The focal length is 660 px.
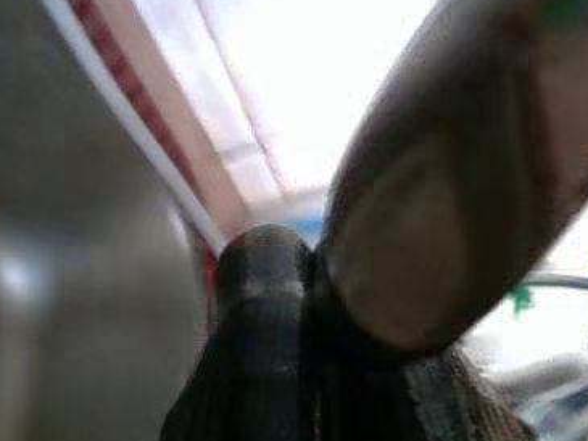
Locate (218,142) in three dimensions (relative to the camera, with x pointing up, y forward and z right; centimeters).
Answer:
(5.8, 48.1, -5.7)

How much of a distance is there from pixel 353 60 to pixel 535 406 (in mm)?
306

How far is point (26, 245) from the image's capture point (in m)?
0.405

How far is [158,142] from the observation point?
1.202ft

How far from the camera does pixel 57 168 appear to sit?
1.230 feet

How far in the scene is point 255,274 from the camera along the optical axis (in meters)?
0.081

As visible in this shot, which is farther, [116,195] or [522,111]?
[116,195]

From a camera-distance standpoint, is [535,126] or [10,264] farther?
[10,264]

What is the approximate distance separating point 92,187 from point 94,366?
110 millimetres

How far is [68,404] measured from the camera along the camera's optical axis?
0.384 meters

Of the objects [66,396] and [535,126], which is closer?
[535,126]

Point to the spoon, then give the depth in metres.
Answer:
(480, 124), 0.072 metres

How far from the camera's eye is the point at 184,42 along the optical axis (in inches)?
16.94

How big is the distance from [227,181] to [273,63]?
0.090 m

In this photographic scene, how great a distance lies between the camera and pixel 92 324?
40.6 cm

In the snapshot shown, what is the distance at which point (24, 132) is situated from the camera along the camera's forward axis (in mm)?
350

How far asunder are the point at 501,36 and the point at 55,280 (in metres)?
0.389

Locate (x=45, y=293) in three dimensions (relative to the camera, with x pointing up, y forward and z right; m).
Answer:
(-0.047, 0.410, -0.159)
